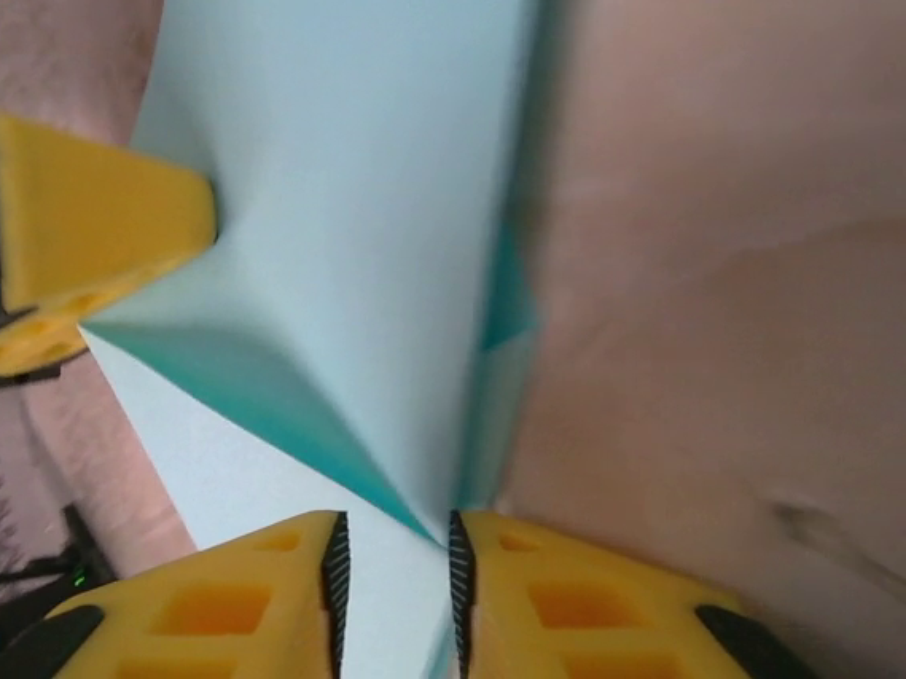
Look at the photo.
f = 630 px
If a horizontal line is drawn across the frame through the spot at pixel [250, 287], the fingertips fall below it.
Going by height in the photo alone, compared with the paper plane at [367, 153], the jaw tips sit lower.
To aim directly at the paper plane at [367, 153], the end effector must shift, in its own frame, up.
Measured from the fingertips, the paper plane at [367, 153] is 60 millimeters away.
